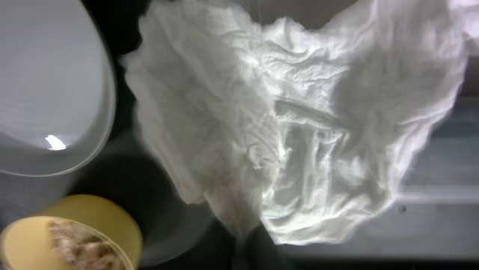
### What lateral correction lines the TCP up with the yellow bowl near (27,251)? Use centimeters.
left 20.0

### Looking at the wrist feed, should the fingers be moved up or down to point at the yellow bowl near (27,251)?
down

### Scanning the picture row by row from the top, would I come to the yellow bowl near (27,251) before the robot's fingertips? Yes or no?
no

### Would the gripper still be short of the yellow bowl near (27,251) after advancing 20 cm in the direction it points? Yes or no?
no

